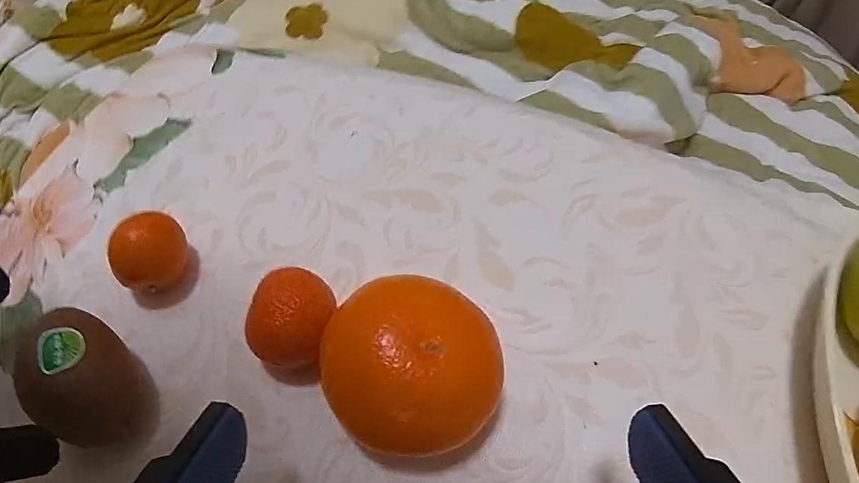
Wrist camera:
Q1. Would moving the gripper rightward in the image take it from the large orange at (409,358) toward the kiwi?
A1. No

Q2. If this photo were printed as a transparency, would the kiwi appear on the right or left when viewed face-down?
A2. Right

